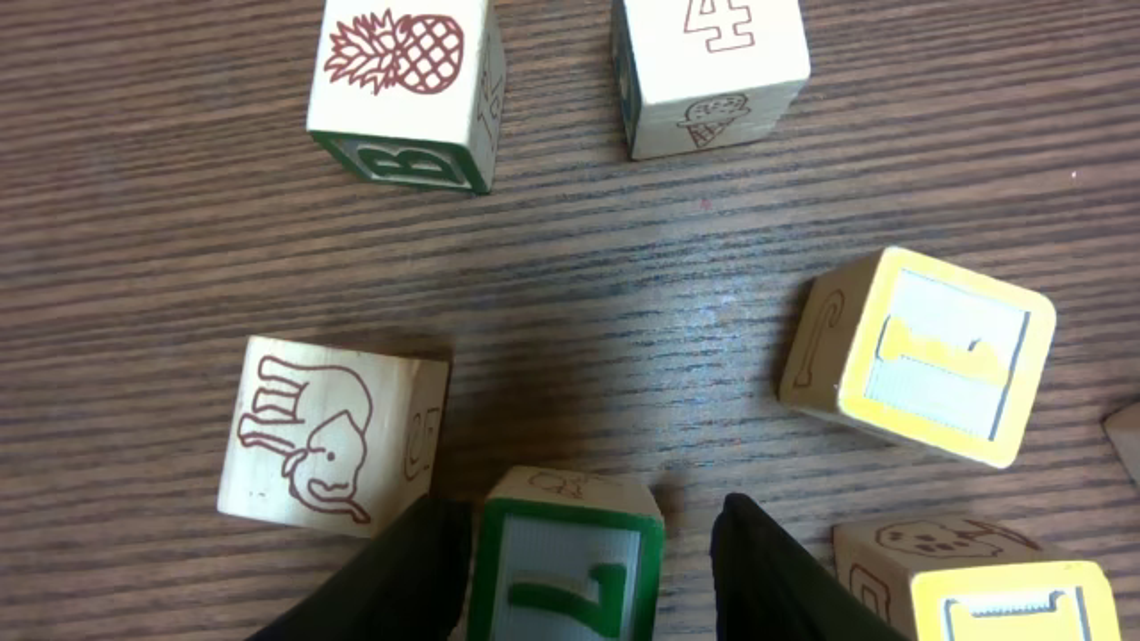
**Question:** How broad is the elephant cube at (339,408)?
**Answer:** 3.6 cm

**Question:** Distance, the green-faced cube at (572,540) to the elephant cube at (339,408)?
**Answer:** 4.5 cm

**Question:** What's the camera's distance to the green-faced cube at (572,540)?
**Answer:** 8.9 cm

